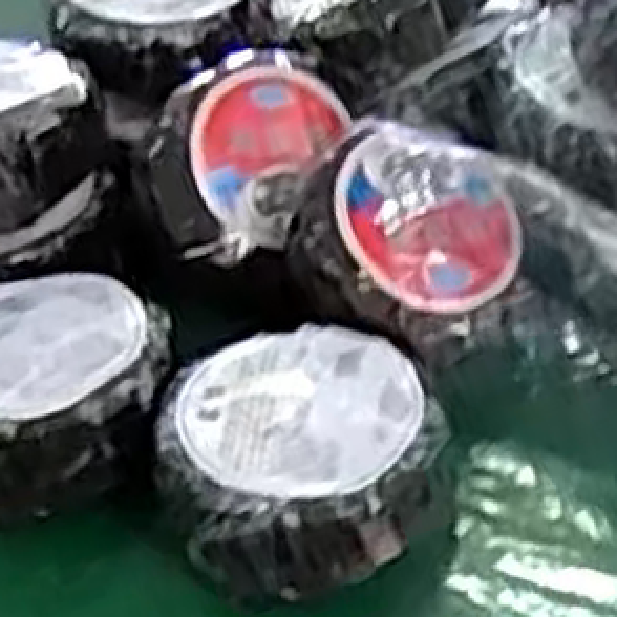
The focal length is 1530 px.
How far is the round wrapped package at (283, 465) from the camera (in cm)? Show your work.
Opposite edges: (153, 478), (450, 478)
True size ≈ 18.8 cm
Size in the image = 450 − 153 = 297 px
Depth = focal length × true size ÷ size in the image = 1530 × 18.8 ÷ 297 = 96.8 cm
